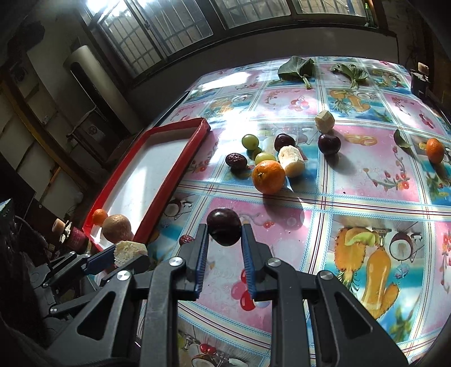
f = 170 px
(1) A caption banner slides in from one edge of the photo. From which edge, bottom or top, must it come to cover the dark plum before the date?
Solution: bottom
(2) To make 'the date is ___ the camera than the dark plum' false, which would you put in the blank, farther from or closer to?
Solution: closer to
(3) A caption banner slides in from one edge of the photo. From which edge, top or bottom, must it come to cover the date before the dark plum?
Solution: top
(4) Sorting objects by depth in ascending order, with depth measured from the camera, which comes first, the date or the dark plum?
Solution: the dark plum
